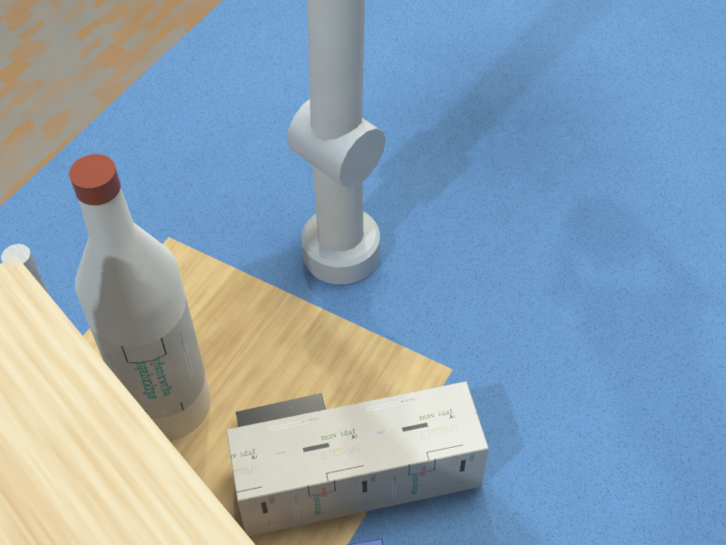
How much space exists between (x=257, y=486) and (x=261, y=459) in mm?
23

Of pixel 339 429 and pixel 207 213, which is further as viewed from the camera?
pixel 207 213

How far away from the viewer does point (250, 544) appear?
0.51 metres

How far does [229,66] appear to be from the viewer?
1.17 metres

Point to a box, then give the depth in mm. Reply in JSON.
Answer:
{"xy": [357, 458], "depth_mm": 800}

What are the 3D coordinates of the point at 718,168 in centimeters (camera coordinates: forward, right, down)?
(107.1, 36.9, -10.8)

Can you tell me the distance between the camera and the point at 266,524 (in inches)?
32.44

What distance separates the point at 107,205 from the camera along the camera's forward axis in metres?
0.68

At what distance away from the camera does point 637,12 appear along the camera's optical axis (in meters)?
1.22

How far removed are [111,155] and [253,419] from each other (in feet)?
1.21

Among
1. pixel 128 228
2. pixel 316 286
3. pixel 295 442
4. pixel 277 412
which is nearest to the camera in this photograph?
pixel 128 228

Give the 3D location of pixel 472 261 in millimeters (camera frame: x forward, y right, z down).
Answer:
(1002, 106, -11)

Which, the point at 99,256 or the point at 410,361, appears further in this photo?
the point at 410,361

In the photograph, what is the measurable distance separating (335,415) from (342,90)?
0.26 metres

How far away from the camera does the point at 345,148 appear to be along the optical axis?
33.18 inches

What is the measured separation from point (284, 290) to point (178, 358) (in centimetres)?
19.7

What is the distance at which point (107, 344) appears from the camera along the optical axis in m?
0.77

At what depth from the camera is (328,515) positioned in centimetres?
83.6
